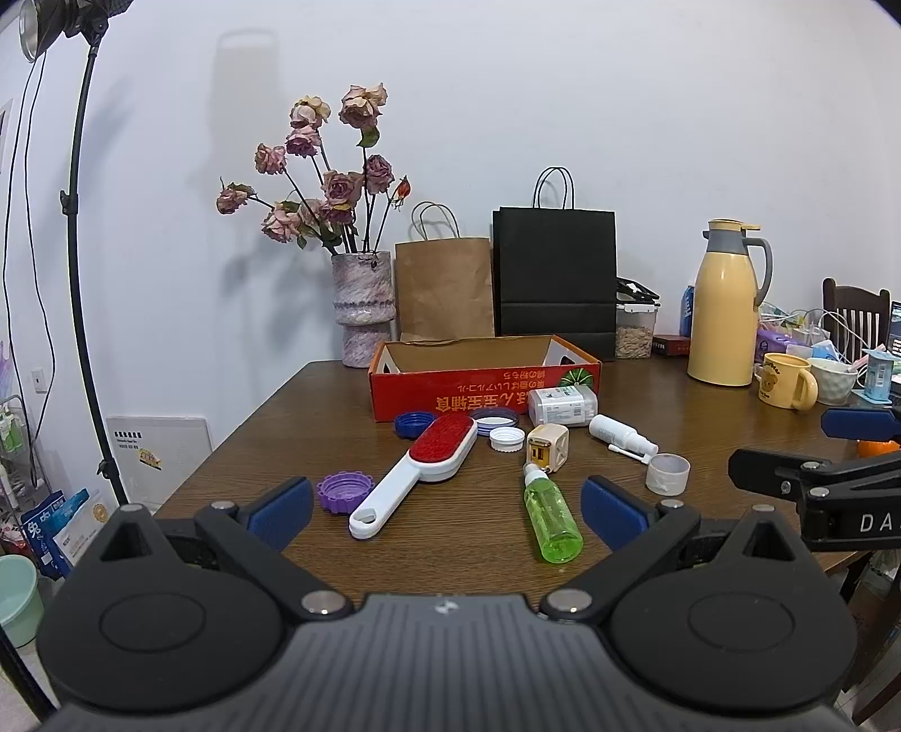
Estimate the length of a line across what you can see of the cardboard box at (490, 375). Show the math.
Physical size: about 32.4 cm
Edge pixels: (370, 383), (599, 369)
Size in the image = sqrt((599 - 370)^2 + (383 - 369)^2) = 229 px
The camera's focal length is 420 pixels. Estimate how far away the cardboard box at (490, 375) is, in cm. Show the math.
Depth = focal length * physical size / size in the image = 420 * 32.4 / 229 = 59.4 cm
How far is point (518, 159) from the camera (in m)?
0.861
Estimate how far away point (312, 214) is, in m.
0.785
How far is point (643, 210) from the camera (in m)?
0.893
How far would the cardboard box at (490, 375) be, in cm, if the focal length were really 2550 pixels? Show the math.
Depth = focal length * physical size / size in the image = 2550 * 32.4 / 229 = 360.8 cm
